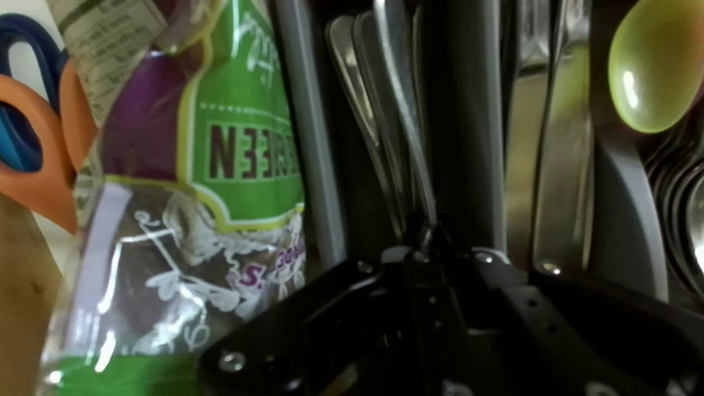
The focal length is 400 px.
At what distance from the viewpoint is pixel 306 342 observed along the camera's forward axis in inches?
3.68

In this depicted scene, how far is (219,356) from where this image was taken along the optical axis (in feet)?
0.279

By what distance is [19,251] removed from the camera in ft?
0.622

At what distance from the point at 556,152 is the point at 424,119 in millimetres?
58

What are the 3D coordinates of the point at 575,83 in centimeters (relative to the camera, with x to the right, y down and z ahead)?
(8.9, -4.7, 16.3)

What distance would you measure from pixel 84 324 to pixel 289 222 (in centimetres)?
6.1

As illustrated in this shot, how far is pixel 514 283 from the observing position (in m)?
0.107

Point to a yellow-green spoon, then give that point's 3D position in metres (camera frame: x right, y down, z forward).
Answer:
(655, 72), at (0.112, -0.048, 0.151)

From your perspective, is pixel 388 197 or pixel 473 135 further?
pixel 388 197

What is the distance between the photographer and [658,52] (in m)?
0.151

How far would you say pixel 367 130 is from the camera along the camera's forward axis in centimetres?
17.3

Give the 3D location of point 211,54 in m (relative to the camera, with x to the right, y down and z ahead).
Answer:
(-0.035, -0.036, 0.100)

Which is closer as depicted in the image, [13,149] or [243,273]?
[243,273]

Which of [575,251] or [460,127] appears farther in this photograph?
[575,251]

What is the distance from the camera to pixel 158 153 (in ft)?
0.327

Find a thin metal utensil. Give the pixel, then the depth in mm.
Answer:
[404, 105], 158 mm

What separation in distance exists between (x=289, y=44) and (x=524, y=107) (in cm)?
9.5

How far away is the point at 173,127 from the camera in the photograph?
3.85 inches

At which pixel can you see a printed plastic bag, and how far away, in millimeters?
(236, 165), 102 millimeters

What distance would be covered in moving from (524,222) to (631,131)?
64mm
